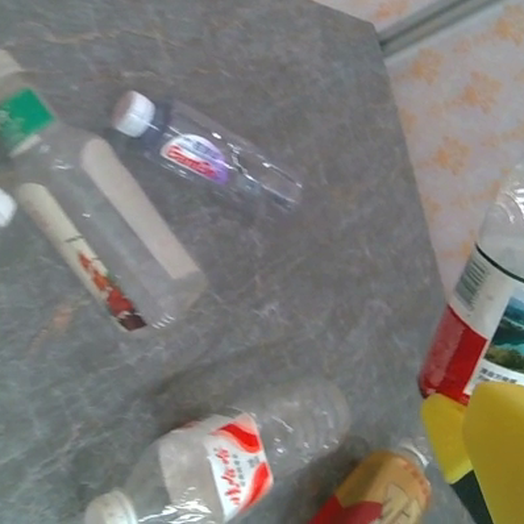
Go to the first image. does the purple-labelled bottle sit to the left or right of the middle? left
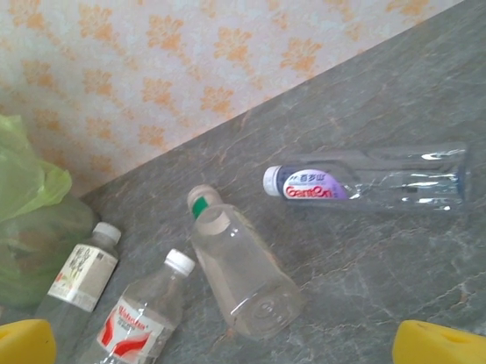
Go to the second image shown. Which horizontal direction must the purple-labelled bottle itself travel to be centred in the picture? left
